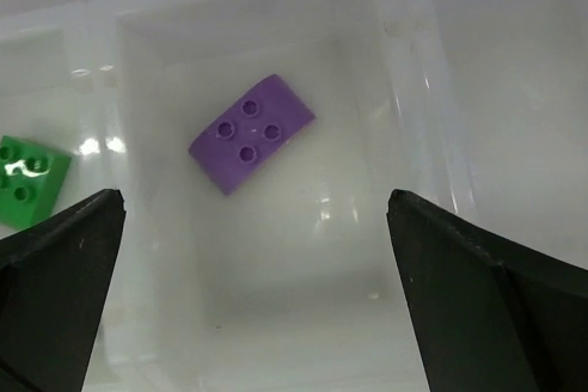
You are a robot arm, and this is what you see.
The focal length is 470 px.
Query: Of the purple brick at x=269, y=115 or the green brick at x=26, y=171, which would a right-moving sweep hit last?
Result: The purple brick
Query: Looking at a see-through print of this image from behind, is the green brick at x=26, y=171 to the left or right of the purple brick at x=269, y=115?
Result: Right
